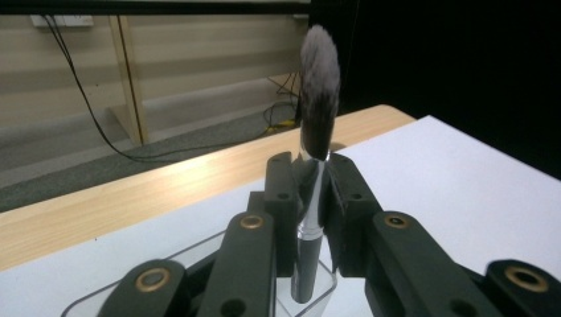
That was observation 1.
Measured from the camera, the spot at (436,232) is 33 cm away.
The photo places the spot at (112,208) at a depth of 32 cm.
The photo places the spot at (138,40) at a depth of 118 cm.
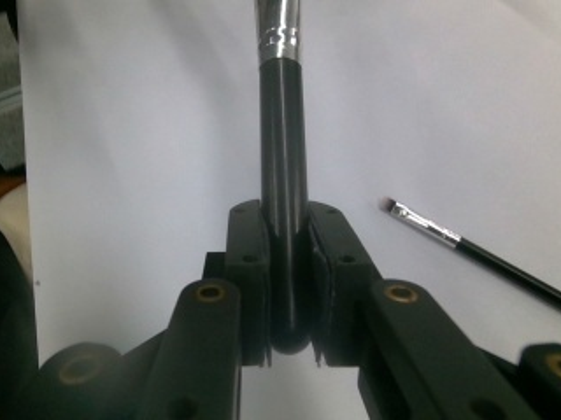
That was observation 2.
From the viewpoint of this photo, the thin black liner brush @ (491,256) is 17 cm away.
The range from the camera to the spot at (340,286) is 7 cm.
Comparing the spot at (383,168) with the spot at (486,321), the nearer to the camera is the spot at (486,321).
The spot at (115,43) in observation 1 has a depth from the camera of 112 cm.
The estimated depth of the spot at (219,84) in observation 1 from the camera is 156 cm.
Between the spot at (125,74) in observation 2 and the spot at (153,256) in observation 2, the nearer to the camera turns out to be the spot at (153,256) in observation 2.
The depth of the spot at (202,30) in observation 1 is 133 cm.
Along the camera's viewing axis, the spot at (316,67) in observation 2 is 23 cm out.
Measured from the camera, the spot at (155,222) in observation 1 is 29 cm away.
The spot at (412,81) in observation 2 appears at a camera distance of 22 cm.
